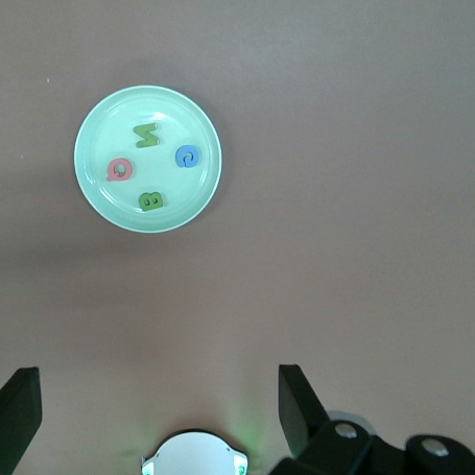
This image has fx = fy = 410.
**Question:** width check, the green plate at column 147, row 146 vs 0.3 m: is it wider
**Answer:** No.

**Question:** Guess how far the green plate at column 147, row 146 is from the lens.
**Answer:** Somewhere near 55.5 cm.

